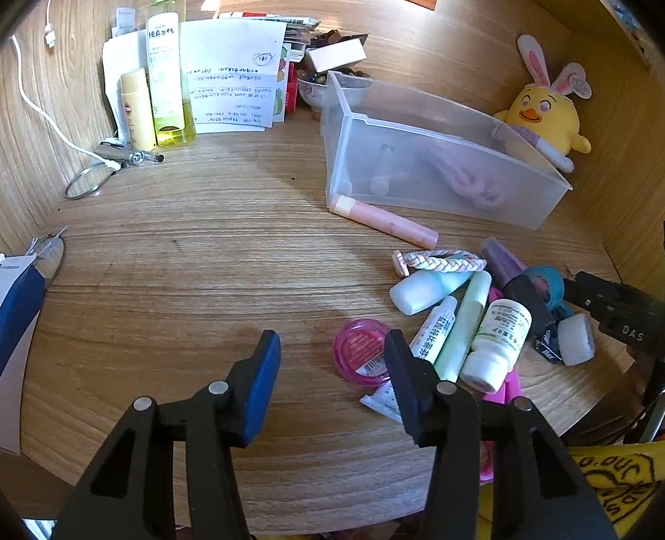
Input: Does the gap between the lens and the spot at pixel x=439, y=129 exceed 60 cm?
Output: no
Input: what is distance of the spot at pixel x=461, y=368 to the camera
A rough figure will do. Use a full sentence.
Output: The spot at pixel x=461, y=368 appears at a camera distance of 12 cm.
Input: From where this photo was taken, how far away is the spot at pixel x=262, y=383? A rough figure will do. Use a full sentence.
Output: From where the picture was taken, the spot at pixel x=262, y=383 is about 8 cm away.
Input: Looking at this photo, what's the depth of the spot at pixel x=147, y=169? A rough figure will do. Use a full sentence.
Output: The picture puts the spot at pixel x=147, y=169 at a depth of 21 cm.
Input: How far is the spot at pixel x=319, y=228 from me, looking through this camera? A rough figure will do. Use a full sentence.
Output: Relative to the camera, the spot at pixel x=319, y=228 sits at a depth of 19 cm.
